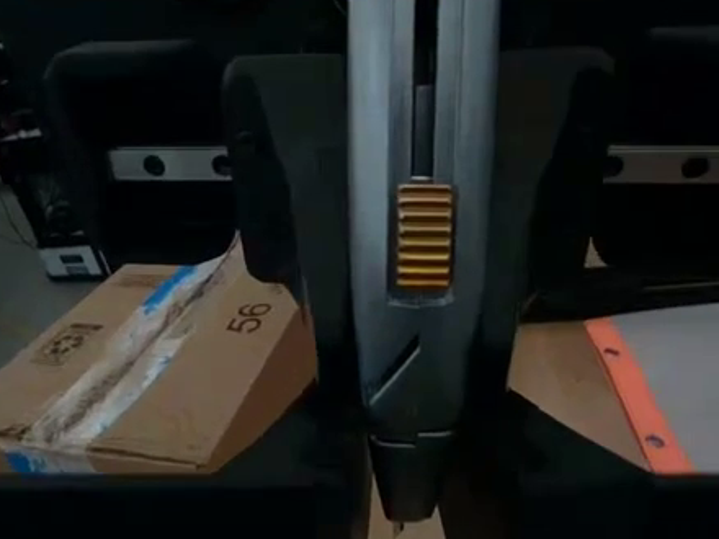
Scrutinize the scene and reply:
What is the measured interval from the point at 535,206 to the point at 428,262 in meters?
0.024

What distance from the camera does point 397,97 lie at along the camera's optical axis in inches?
2.75

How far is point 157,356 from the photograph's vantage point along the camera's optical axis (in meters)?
0.359

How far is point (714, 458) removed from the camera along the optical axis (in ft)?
1.278

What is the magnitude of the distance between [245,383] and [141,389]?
2.76 inches

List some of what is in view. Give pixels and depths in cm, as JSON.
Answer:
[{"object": "orange slider", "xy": [424, 239], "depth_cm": 7.2}]

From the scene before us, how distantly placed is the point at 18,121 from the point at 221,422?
2.743m

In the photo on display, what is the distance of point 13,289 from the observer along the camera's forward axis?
2806 millimetres

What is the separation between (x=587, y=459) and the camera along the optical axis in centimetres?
6.1

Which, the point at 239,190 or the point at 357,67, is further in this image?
the point at 239,190

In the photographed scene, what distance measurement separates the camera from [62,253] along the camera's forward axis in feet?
8.968

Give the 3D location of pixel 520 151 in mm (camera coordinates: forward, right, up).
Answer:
(92, 28, 20)

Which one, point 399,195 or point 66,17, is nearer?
point 399,195

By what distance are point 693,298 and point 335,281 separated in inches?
22.68

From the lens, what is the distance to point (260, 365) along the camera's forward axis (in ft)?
1.095

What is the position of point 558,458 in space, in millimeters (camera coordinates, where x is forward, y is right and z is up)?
(61, 23, -22)

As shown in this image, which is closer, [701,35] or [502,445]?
[502,445]

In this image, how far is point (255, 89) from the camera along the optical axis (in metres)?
0.116
